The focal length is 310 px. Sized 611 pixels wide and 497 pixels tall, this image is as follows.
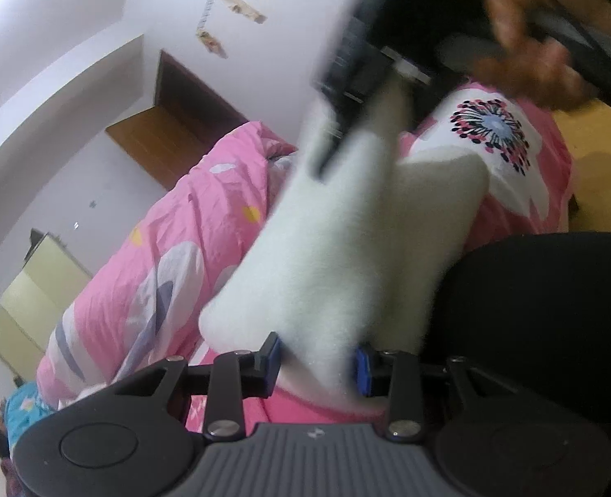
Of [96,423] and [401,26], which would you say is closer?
[96,423]

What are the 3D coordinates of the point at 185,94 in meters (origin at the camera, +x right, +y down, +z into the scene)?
(-1.075, -1.390, 2.355)

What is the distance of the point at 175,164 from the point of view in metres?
2.460

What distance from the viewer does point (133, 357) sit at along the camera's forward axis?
1.715 feet

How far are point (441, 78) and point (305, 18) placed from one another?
1610 mm

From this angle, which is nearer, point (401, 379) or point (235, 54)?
point (401, 379)

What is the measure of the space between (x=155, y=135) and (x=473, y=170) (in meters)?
2.877

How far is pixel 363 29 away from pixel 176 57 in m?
2.606

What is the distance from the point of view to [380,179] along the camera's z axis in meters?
0.171

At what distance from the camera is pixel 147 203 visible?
99.45 inches

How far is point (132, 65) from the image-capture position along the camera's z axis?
2188 millimetres

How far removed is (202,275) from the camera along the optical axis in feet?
2.013

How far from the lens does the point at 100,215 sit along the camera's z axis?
7.659 ft

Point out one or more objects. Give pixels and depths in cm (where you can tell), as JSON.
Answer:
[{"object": "pink flowered quilt", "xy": [180, 241], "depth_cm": 64.6}, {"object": "dark cloth", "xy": [550, 314]}, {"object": "white fleecy garment", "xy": [345, 249]}]

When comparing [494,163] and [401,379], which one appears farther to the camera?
[494,163]

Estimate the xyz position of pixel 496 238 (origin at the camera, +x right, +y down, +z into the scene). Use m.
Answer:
(0.166, -0.012, 0.231)

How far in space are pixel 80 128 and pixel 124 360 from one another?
2.875m

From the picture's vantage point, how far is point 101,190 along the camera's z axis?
93.07 inches
